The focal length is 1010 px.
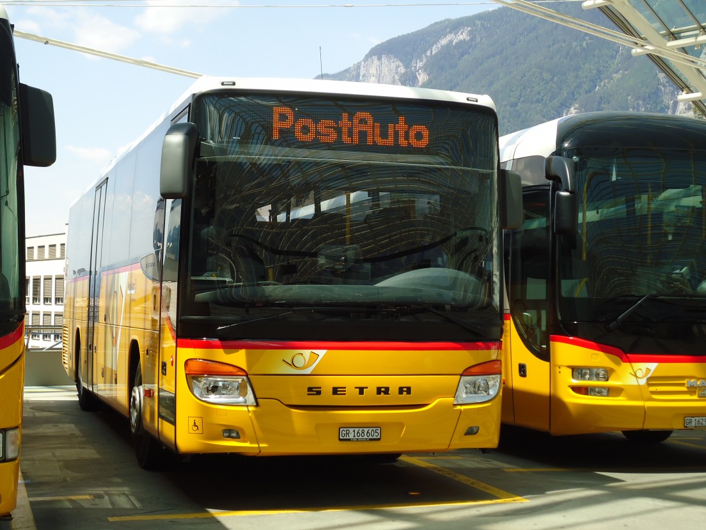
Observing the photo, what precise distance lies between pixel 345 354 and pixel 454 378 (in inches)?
35.0

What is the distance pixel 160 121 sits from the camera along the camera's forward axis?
9169mm

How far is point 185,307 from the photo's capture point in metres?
7.21

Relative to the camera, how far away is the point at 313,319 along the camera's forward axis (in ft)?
23.9

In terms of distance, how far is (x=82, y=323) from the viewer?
554 inches

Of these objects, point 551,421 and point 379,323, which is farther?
point 551,421

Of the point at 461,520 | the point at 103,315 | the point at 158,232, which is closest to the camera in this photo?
the point at 461,520

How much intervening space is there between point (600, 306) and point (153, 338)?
4.02 metres

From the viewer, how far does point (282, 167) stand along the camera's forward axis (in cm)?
742

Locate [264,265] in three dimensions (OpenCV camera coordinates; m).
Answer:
(-0.63, 0.01, 7.23)

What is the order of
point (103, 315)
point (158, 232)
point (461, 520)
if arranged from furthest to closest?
1. point (103, 315)
2. point (158, 232)
3. point (461, 520)

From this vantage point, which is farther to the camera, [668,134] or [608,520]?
[668,134]

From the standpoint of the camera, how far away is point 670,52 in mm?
19530

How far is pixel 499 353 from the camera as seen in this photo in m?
7.88

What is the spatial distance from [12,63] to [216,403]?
2.74 metres

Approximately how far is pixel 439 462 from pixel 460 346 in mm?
2694

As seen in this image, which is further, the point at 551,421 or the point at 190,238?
the point at 551,421

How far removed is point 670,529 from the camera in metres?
6.90

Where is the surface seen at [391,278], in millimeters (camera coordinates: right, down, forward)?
(279, 96, 7448)

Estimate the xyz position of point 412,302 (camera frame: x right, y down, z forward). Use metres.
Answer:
(0.44, 0.28, 7.51)

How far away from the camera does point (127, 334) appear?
9.86 m

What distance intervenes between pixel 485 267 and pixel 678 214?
2.80 meters

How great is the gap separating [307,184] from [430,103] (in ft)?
4.06
